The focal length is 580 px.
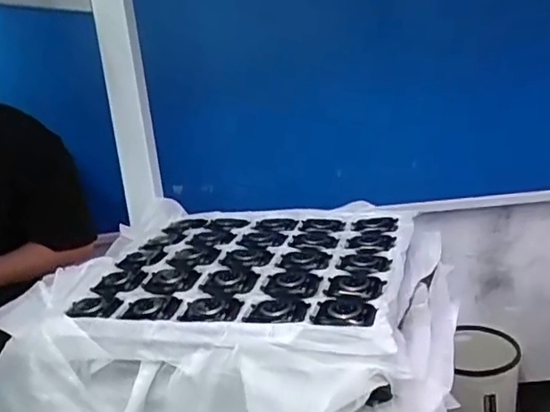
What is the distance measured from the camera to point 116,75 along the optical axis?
0.73 m

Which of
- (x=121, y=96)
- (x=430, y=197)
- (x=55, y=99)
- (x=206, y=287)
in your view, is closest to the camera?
(x=206, y=287)

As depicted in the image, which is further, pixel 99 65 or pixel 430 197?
pixel 430 197

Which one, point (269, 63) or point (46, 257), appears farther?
point (46, 257)

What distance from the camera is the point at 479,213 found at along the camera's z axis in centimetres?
114.3

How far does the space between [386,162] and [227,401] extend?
0.66 metres

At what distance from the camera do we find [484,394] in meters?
1.19

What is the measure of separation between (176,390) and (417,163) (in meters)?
0.70

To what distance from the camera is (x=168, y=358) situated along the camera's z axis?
1.478 feet

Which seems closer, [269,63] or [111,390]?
[111,390]

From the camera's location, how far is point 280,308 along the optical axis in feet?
1.48

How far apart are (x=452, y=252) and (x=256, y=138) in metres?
0.49

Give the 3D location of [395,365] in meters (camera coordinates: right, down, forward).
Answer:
(0.084, 0.112, 0.410)

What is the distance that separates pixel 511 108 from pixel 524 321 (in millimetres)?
600

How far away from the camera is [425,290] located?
553mm

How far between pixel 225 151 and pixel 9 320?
59.0 centimetres

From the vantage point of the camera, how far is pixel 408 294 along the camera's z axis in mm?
539

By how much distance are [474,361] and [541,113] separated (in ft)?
1.74

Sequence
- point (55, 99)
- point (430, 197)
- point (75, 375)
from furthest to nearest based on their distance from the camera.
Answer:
point (430, 197), point (55, 99), point (75, 375)

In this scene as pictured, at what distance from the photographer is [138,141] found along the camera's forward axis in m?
0.74

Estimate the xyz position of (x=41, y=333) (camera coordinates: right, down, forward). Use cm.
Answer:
(-18.7, 10.3, 47.2)

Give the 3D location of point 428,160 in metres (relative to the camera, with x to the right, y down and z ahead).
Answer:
(0.267, -0.080, 1.014)

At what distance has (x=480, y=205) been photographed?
113.3cm
